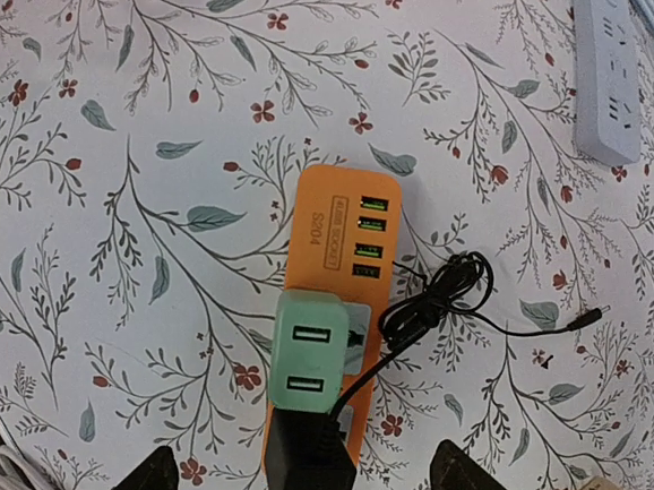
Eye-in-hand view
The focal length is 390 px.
In the camera's view, should the gripper head left or right to get from the white power strip located at (608,83) to the pale green USB adapter?
Left
If a vertical line through the gripper splits the frame and I delete the piece holding the white power strip located at (608,83), is it the right or left piece that gets deleted?
Right
To get the black plug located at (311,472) sharp after focusing on the orange power strip located at (346,207), would the focus have to move closer in?
Yes
